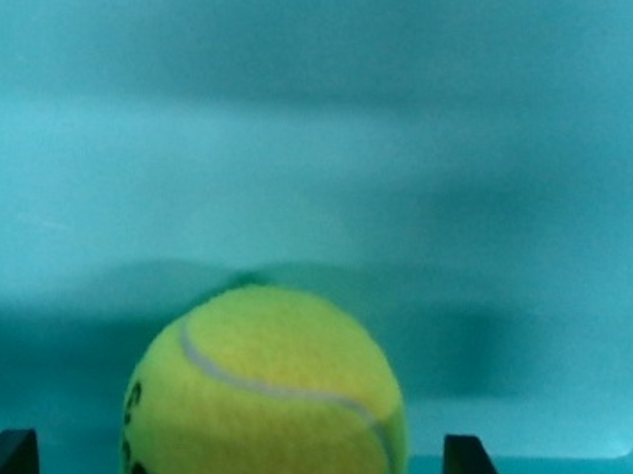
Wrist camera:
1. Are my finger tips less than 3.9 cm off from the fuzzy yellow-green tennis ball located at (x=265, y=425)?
yes
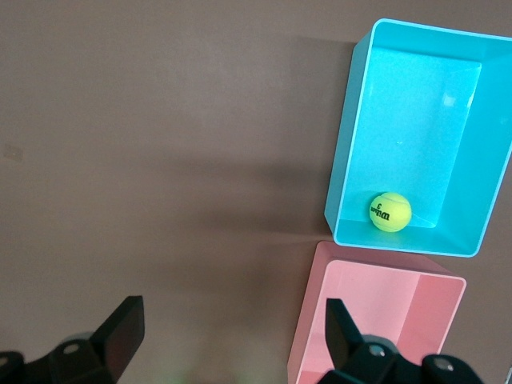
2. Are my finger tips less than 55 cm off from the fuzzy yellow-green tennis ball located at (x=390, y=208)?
yes
